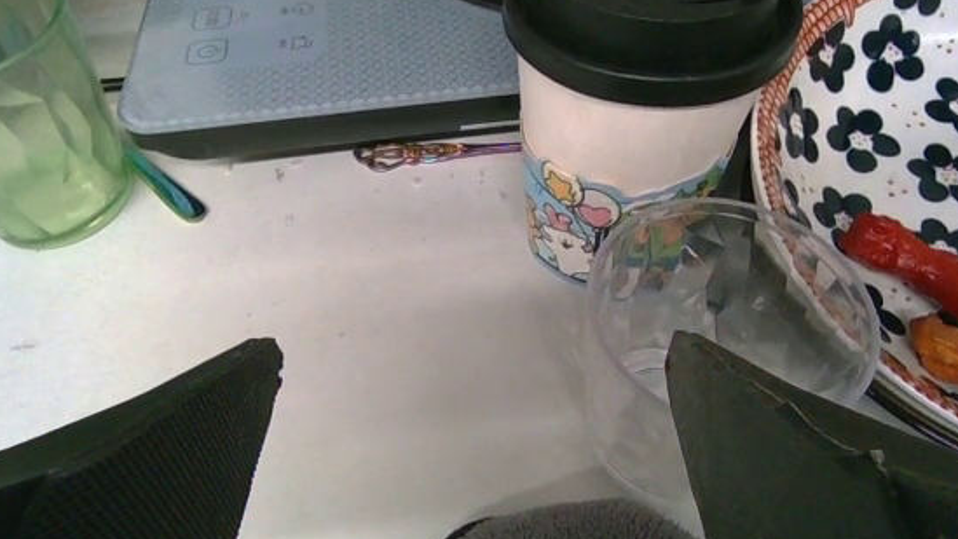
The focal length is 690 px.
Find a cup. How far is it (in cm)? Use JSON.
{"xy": [651, 16], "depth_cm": 17.7}
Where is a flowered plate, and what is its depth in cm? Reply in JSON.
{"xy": [892, 115], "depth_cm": 27.0}
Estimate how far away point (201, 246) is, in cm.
29.2
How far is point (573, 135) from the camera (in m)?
0.21
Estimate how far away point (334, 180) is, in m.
0.31
